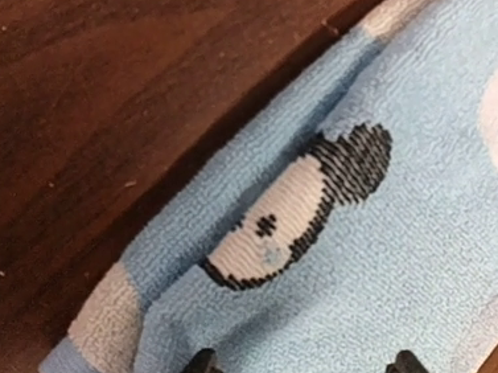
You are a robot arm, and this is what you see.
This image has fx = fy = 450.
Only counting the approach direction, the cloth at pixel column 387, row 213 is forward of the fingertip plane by 4.2 centimetres.
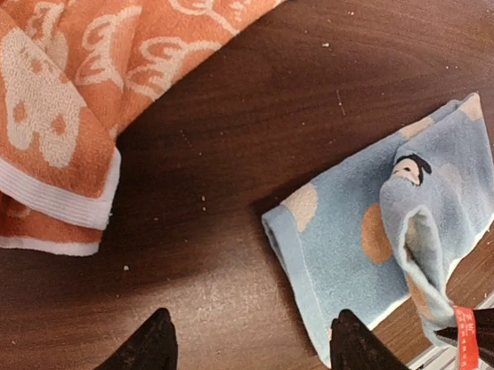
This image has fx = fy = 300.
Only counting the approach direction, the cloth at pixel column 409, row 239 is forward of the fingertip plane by 3.6 centimetres.
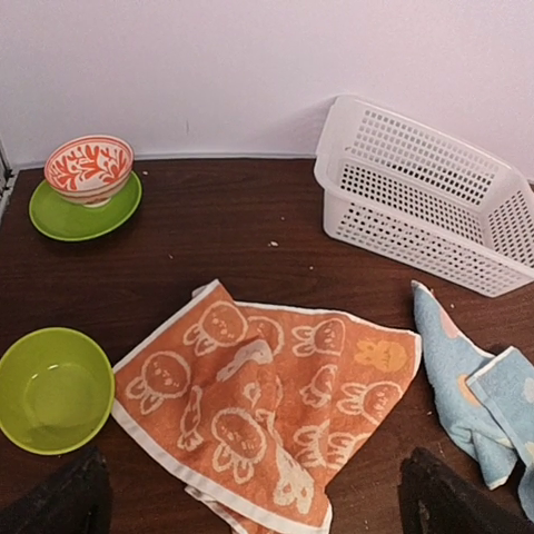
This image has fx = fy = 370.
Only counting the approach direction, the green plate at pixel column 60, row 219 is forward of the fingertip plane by 36.0 centimetres.
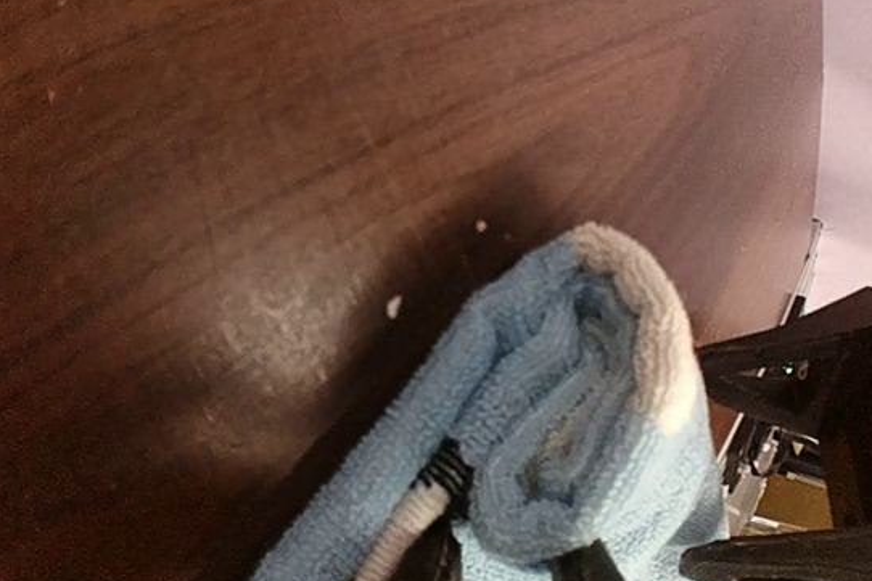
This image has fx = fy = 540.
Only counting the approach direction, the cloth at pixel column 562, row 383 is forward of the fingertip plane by 1.1 centimetres.
